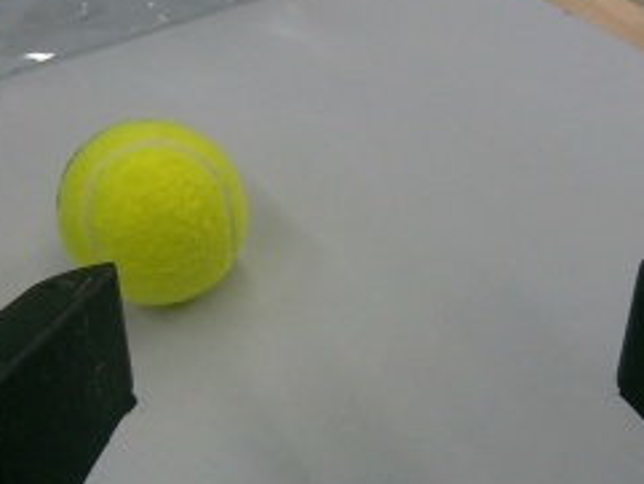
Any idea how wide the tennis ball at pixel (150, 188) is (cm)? ~6.1 cm.
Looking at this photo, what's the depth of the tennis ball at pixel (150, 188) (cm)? ~18.3 cm.
